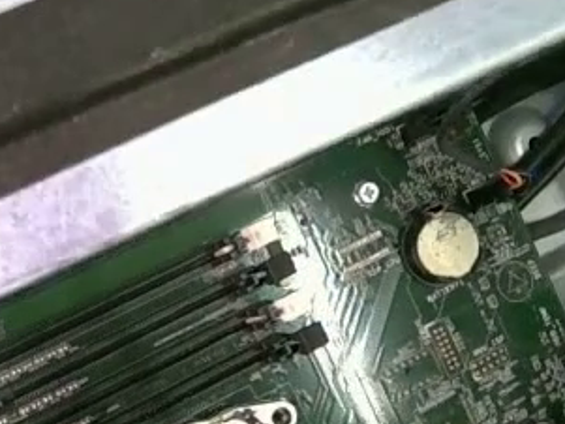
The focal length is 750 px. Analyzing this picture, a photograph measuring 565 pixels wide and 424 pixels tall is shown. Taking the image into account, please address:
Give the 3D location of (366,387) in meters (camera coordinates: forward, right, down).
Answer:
(0.217, 0.024, 0.051)

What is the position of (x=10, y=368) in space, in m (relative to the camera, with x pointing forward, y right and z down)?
(0.185, -0.071, 0.041)

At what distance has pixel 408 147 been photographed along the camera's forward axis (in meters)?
0.234

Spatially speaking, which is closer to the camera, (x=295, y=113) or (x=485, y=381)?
(x=295, y=113)

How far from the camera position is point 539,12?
0.067 metres

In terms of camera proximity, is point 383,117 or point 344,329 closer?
point 383,117

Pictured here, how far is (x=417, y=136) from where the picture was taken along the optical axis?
235mm

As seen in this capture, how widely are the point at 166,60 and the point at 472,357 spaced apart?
0.193m

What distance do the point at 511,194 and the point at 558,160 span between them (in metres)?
0.042

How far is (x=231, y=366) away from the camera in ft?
0.666

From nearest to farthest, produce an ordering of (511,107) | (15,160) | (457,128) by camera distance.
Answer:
1. (15,160)
2. (457,128)
3. (511,107)

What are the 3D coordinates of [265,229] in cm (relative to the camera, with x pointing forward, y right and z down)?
(19.6, -0.5, 0.5)

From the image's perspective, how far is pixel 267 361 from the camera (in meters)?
0.205

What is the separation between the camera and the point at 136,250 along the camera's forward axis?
20.0cm

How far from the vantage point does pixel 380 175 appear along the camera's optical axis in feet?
0.752

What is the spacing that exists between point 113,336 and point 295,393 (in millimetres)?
55

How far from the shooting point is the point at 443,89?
0.064m

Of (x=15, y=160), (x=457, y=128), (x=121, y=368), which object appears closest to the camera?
(x=15, y=160)

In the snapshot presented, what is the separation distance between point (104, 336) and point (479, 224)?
0.389 ft

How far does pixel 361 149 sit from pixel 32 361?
112 millimetres

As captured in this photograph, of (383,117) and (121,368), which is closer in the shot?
(383,117)

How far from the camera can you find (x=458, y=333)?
0.230 metres

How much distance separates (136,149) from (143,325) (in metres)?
0.149
